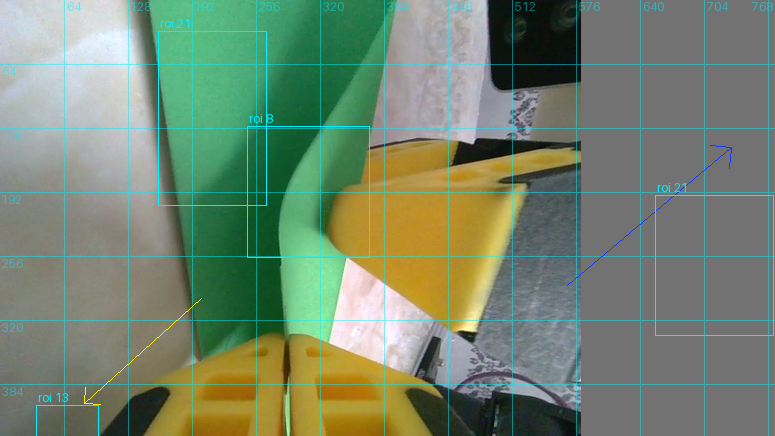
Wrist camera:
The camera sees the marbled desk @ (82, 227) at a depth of six centimetres.
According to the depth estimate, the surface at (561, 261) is eight centimetres from the camera.
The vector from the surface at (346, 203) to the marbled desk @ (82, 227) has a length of six centimetres.
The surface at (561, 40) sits twelve centimetres from the camera.
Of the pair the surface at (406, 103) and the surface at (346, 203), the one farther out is the surface at (406, 103).
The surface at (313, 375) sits seven centimetres from the camera.
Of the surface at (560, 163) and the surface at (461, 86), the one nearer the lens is the surface at (560, 163).
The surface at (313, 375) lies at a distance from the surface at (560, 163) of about seven centimetres.
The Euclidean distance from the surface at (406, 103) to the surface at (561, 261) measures sixteen centimetres.
